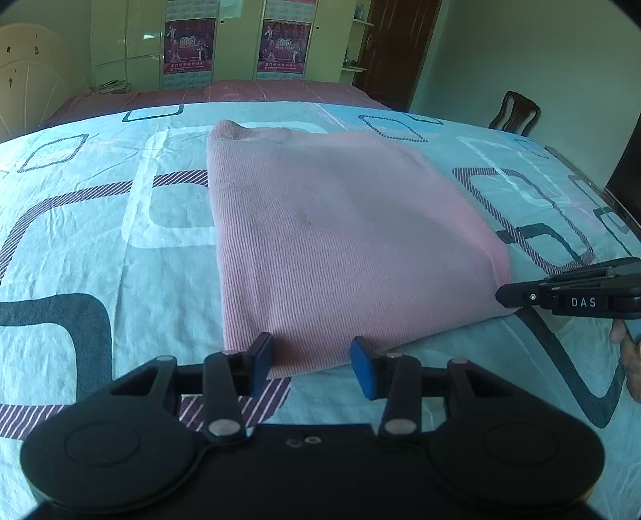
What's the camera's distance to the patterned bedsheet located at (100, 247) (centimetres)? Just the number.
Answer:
18.6
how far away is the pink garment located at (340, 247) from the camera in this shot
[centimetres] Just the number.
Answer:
17.9
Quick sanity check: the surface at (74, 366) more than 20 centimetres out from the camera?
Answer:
no
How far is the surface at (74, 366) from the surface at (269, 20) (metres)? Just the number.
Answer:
2.443
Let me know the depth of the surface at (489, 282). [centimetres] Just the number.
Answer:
21.3
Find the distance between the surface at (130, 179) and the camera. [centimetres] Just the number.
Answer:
25.5
